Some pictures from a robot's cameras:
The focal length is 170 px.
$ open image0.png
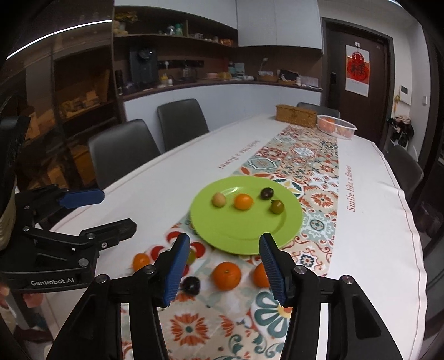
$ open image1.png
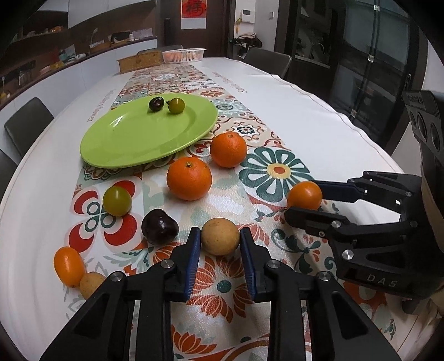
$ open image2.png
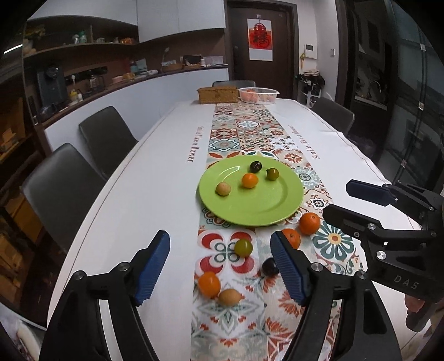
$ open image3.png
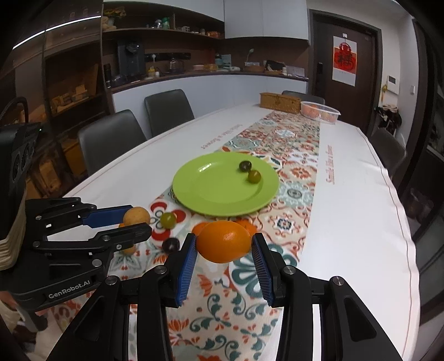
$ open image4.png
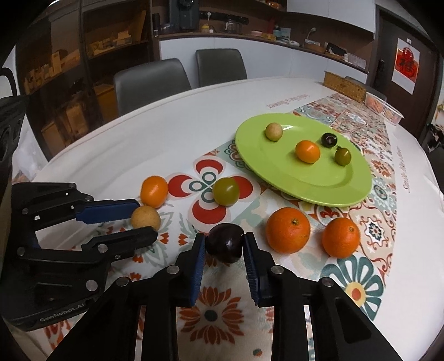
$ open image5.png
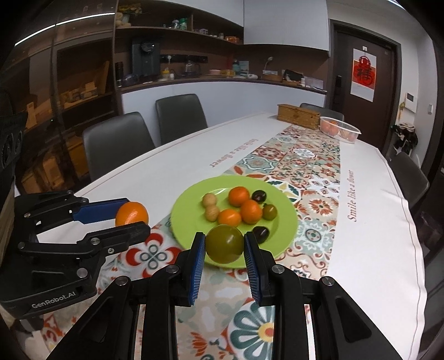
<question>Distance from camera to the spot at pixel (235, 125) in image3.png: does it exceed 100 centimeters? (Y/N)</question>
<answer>N</answer>
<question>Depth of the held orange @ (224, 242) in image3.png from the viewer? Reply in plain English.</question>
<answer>The distance from the camera to the held orange @ (224, 242) in image3.png comes out to 10.6 centimeters.</answer>
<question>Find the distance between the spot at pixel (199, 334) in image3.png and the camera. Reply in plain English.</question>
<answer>The camera sees the spot at pixel (199, 334) in image3.png at a depth of 14.8 centimeters.</answer>
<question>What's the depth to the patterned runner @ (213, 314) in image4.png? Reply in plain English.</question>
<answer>Relative to the camera, the patterned runner @ (213, 314) in image4.png sits at a depth of 10.9 centimeters.</answer>
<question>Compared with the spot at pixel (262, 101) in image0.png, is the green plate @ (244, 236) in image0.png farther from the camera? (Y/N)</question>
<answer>N</answer>
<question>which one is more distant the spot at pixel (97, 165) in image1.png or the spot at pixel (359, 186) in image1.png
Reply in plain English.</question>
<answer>Of the spot at pixel (97, 165) in image1.png and the spot at pixel (359, 186) in image1.png, the one sitting further away is the spot at pixel (97, 165) in image1.png.</answer>
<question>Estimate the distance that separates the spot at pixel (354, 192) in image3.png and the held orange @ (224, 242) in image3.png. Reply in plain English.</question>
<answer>The segment joining the spot at pixel (354, 192) in image3.png and the held orange @ (224, 242) in image3.png has a length of 40.5 centimeters.</answer>
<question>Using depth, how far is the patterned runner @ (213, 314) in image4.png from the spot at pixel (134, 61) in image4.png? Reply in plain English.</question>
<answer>As the crow flies, the patterned runner @ (213, 314) in image4.png to the spot at pixel (134, 61) in image4.png is 151.4 centimeters.</answer>
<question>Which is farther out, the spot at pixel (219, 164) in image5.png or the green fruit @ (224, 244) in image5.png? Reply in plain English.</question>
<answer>Seen from the camera, of the spot at pixel (219, 164) in image5.png and the green fruit @ (224, 244) in image5.png the further one is the spot at pixel (219, 164) in image5.png.</answer>
